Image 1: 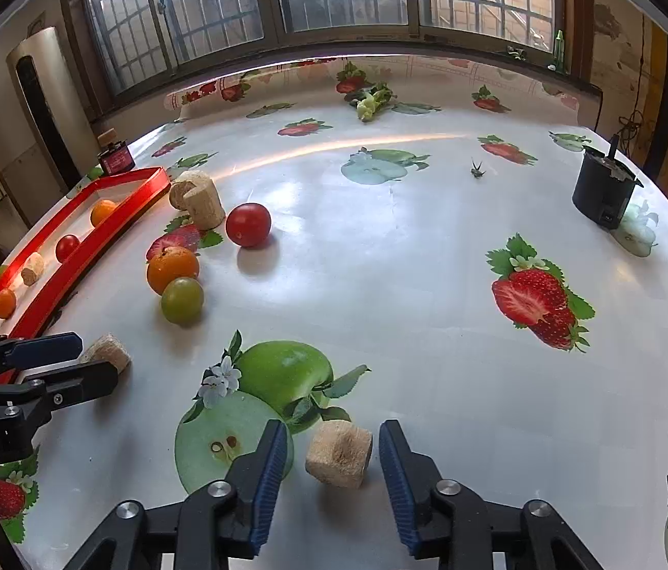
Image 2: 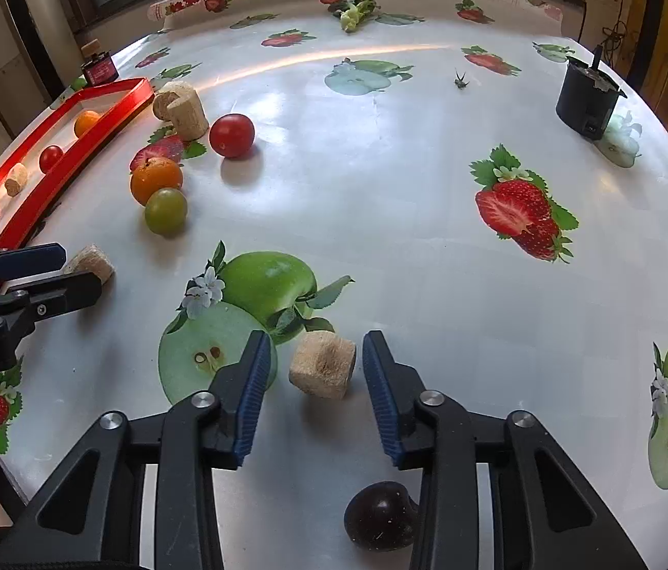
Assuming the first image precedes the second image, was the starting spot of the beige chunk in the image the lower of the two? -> yes
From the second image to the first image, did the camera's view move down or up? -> up
